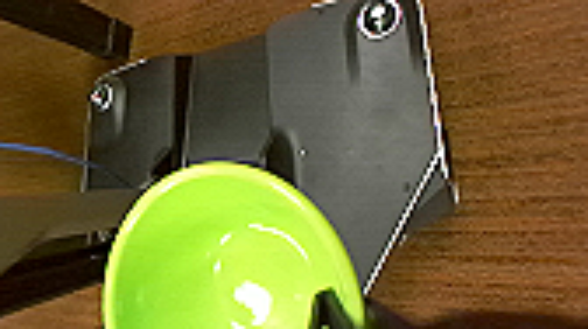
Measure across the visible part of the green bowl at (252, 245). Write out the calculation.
Real size: about 10.0 cm
Edge pixels: (113, 245), (341, 245)
Size in pixels = 341 - 113 = 228 px
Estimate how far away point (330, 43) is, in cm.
45.8
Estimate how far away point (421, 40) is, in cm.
41.0
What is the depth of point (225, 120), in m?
0.55
